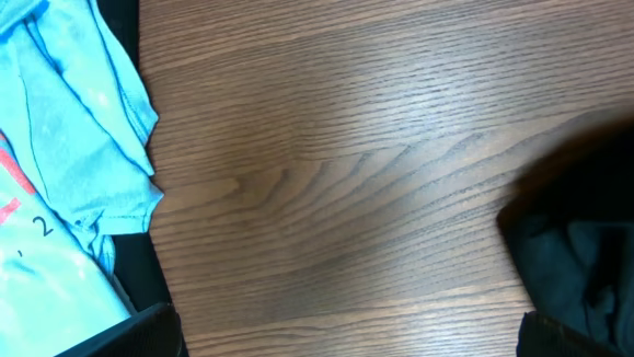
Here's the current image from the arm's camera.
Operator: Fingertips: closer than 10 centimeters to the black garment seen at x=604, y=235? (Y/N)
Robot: N
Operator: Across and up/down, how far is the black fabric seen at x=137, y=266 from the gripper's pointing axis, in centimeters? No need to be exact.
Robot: To center the black fabric seen at x=137, y=266 on the tool axis, the gripper moves 17 centimeters left and 10 centimeters down.
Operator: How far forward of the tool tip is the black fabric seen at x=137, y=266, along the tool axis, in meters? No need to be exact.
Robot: Ignoring sideways offset, the black fabric seen at x=137, y=266 is ahead of the fingertips along the approach axis by 0.15 meters.
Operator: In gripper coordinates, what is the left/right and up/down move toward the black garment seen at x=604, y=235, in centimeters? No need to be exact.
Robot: The alignment correction needed for the black garment seen at x=604, y=235 in the tool frame is 19 centimeters right and 7 centimeters down.
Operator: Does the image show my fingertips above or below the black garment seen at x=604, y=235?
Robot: The fingertips appear below the black garment seen at x=604, y=235 in the image.
